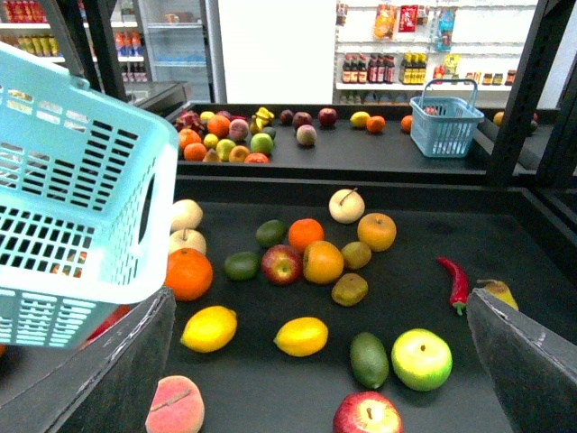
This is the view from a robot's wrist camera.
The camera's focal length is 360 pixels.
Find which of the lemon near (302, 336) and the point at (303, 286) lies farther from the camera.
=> the point at (303, 286)
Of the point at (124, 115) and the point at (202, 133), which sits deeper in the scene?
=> the point at (202, 133)
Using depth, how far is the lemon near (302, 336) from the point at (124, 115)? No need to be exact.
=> approximately 16 in
